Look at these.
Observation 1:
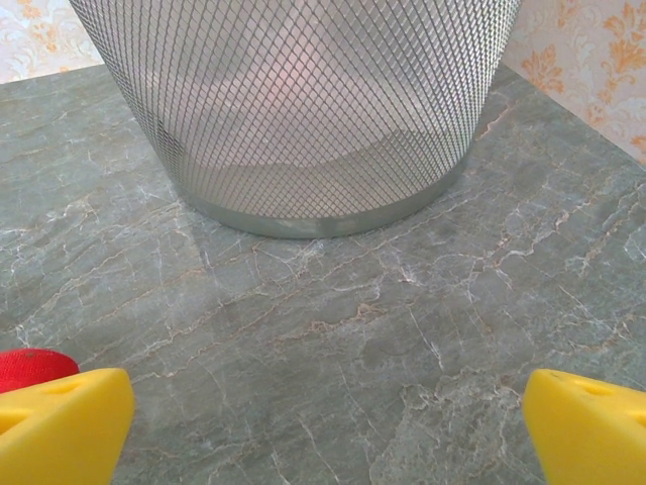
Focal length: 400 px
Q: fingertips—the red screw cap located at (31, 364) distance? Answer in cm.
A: about 10.7 cm
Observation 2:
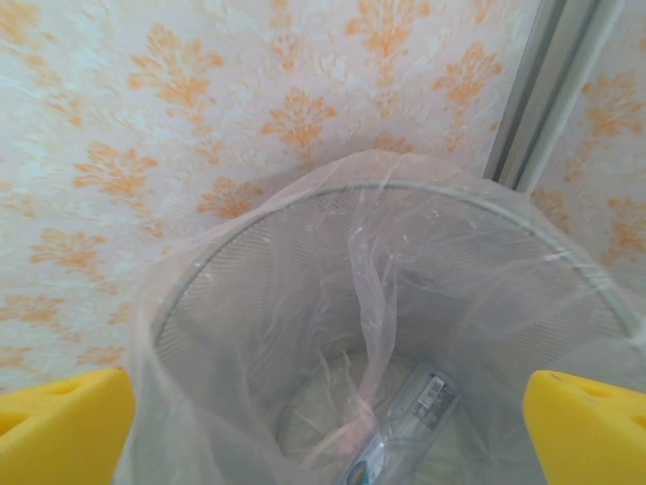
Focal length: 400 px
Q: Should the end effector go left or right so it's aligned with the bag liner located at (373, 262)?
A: right
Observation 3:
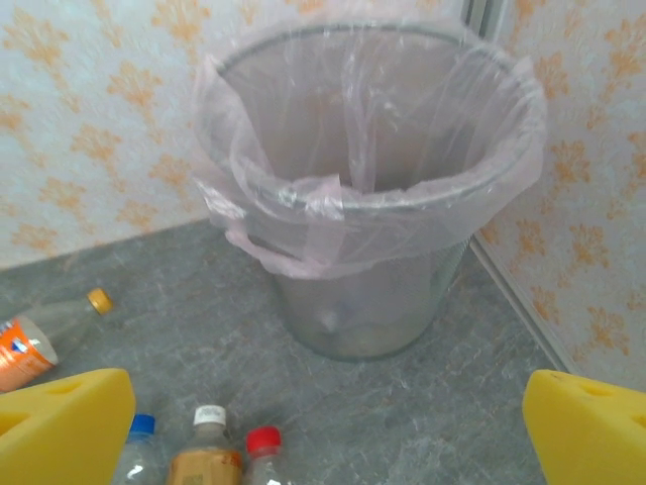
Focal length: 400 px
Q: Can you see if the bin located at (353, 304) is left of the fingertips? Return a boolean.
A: false
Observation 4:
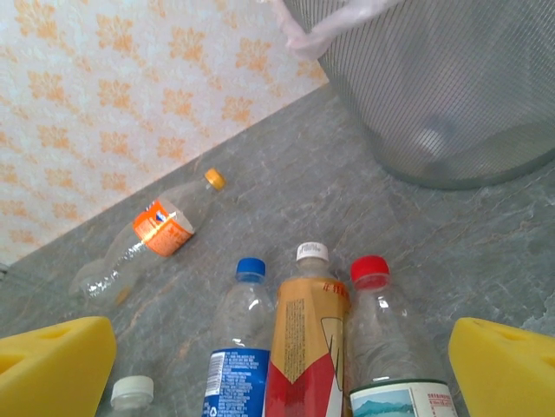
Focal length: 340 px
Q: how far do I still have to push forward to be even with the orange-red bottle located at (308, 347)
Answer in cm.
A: about 10.7 cm
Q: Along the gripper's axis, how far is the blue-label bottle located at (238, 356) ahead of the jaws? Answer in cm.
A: about 13.2 cm
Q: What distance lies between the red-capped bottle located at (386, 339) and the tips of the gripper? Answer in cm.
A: about 17.2 cm
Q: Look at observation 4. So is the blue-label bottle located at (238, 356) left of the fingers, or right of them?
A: left
